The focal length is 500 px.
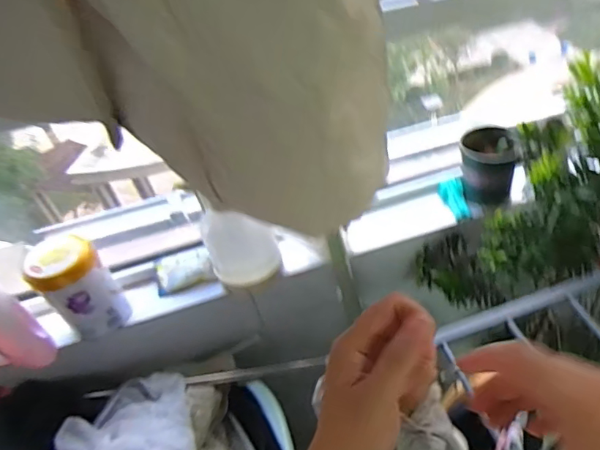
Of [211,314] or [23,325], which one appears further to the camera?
[211,314]

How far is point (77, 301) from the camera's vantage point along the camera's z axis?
1063 mm

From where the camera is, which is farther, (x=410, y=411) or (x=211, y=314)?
(x=211, y=314)

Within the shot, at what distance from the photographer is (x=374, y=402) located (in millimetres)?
272

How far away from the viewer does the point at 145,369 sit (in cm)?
122.3

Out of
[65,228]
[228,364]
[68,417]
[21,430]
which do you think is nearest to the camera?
[21,430]

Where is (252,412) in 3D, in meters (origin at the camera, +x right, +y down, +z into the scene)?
(-0.100, 0.422, 1.139)

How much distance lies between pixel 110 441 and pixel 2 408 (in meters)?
0.197

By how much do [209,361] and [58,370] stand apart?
0.303 meters

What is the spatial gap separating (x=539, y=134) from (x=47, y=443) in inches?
46.62

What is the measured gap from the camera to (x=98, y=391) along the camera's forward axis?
117.6 centimetres

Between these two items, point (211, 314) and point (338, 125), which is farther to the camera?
point (211, 314)

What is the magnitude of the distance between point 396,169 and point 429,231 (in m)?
0.359

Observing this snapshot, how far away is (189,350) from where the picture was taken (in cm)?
120.7

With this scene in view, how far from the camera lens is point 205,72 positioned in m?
0.320

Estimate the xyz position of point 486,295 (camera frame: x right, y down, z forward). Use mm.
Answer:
(474, 179, 1193)

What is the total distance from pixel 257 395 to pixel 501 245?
630 millimetres

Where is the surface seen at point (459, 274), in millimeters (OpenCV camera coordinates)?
(382, 118, 1141)

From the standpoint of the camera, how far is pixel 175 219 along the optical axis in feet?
5.344

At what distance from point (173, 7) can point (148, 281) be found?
97.7 cm

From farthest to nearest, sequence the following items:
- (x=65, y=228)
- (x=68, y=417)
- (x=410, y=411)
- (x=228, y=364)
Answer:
(x=65, y=228), (x=228, y=364), (x=68, y=417), (x=410, y=411)

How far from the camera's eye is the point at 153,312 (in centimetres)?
115.5

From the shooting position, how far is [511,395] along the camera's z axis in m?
0.274
